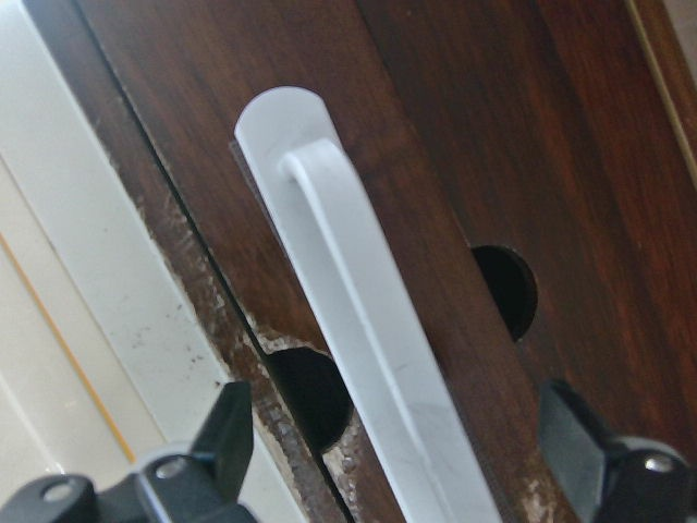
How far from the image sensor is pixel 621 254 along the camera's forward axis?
0.198 metres

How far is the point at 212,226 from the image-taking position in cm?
16.2

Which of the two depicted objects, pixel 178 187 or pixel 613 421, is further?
pixel 613 421

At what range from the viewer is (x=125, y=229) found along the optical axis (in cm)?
16.4

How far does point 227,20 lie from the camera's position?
0.160 meters

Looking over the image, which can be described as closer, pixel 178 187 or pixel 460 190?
pixel 178 187

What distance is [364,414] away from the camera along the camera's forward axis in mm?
163

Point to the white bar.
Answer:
[349,305]

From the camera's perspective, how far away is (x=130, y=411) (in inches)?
6.58

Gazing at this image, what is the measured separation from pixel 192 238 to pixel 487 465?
12.9cm

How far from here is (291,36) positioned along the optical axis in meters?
0.164

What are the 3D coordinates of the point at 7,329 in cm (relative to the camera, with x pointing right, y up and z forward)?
(-11.0, -2.2, 15.9)

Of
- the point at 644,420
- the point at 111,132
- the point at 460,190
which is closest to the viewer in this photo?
the point at 111,132

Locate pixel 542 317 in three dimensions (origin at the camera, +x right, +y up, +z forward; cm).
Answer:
(7.0, -2.2, 19.3)

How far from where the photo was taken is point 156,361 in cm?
16.8

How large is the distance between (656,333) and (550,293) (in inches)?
1.97

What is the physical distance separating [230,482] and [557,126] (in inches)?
6.35

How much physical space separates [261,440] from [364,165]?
0.100m
